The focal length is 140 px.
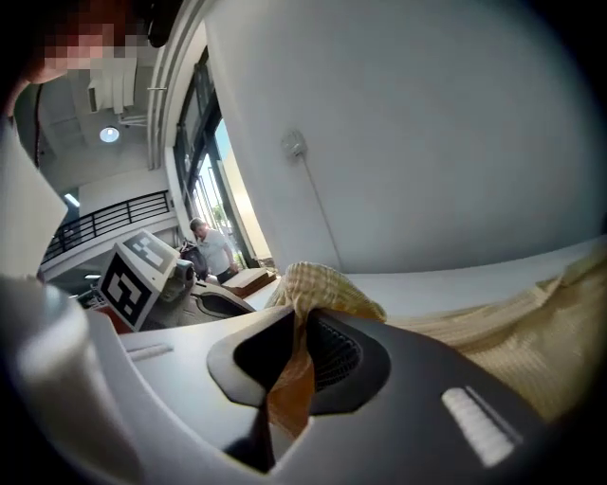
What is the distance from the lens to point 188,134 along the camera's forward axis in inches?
65.57

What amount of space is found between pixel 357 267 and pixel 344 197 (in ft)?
0.792

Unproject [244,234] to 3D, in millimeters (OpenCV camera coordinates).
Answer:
(-675, -40, 1572)

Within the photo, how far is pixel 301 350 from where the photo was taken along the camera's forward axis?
0.316 feet

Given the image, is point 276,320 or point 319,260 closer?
point 276,320

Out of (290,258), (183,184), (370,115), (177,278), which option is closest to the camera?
(177,278)

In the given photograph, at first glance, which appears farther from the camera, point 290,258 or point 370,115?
point 290,258

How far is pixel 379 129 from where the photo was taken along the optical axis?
0.299 m

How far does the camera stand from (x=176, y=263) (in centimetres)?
13.6

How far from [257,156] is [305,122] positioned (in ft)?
0.963

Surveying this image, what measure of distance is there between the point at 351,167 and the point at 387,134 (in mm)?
136

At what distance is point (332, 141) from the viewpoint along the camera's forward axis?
0.391 meters

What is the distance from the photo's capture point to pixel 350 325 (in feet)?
0.242

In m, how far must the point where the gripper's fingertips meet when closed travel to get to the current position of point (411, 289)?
0.283

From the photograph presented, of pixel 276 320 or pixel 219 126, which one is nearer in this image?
pixel 276 320

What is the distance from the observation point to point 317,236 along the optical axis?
1.793 feet

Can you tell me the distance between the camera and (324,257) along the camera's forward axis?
0.555 m

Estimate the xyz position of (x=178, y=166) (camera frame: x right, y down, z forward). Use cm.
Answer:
(-280.1, -161.8, 242.6)

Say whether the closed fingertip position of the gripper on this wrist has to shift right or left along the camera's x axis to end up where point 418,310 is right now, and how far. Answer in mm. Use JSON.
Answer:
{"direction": "right", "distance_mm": 205}

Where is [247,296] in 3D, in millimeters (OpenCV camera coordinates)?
(-263, 273, 620)

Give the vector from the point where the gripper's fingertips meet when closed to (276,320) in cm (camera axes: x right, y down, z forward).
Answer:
(-1.0, -0.1, -2.5)

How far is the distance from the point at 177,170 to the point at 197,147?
184.5cm

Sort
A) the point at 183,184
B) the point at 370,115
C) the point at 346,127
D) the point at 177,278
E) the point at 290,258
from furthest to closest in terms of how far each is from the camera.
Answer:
the point at 183,184
the point at 290,258
the point at 346,127
the point at 370,115
the point at 177,278

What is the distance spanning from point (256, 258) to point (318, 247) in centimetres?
121.8

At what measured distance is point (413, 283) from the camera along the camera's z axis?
10.41 inches

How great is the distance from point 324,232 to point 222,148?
172.9 cm

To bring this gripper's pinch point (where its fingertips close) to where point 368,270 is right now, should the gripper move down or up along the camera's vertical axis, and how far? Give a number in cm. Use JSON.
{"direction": "down", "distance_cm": 5.6}
